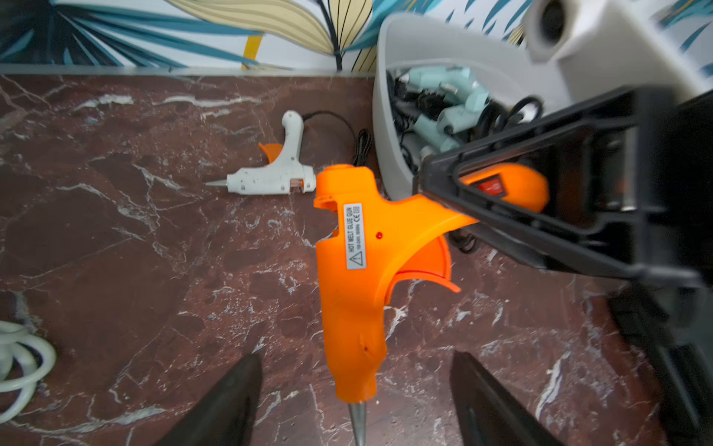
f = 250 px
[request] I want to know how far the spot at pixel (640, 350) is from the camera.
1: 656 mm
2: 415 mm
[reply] 2
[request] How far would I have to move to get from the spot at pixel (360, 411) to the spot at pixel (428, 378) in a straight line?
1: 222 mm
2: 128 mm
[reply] 1
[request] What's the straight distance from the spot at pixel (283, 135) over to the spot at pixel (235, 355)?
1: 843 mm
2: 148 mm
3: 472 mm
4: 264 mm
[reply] 4
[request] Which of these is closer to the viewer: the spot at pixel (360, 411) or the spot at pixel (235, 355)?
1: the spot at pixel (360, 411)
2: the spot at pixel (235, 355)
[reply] 1
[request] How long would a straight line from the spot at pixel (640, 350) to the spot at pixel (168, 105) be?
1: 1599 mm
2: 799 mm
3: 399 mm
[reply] 2
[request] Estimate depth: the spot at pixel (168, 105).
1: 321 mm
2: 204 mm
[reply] 1
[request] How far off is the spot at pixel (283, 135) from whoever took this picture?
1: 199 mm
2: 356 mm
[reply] 2
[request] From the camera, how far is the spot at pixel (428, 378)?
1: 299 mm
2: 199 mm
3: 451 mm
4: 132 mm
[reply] 1
